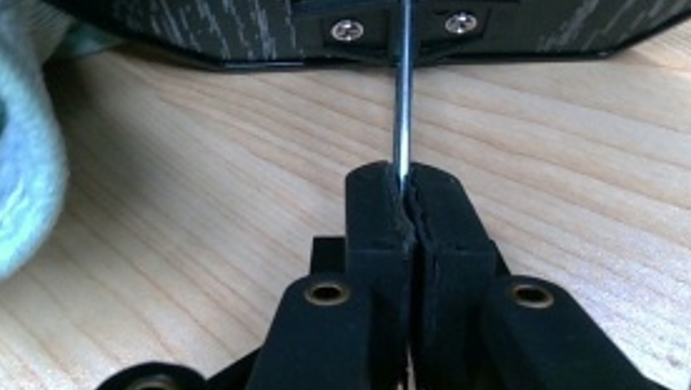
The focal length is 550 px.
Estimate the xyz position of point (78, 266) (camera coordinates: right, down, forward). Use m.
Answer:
(-0.054, 0.015, 0.112)

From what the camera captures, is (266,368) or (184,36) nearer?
(266,368)

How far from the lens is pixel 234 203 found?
0.119 m

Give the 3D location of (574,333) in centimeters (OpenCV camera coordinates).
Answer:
(2.6, 1.6, 6.2)

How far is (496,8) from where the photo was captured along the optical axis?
94 mm

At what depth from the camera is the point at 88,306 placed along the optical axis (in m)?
0.108

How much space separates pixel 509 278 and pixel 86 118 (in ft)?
0.349

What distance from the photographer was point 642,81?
0.442 ft

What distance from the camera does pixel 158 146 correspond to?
127 mm

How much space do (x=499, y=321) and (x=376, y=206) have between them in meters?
0.027

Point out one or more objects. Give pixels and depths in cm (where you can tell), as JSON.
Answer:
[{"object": "thin metal rod", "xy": [399, 81]}, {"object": "small bracket", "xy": [431, 28], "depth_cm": 9.8}]

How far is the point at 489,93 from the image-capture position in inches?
5.24

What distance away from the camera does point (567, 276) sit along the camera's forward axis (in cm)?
10.9

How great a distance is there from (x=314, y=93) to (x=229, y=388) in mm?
86

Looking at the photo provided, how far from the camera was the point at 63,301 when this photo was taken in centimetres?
10.8

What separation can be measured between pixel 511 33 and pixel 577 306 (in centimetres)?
7.6

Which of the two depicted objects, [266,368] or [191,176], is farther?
[191,176]

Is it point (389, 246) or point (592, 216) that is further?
point (592, 216)
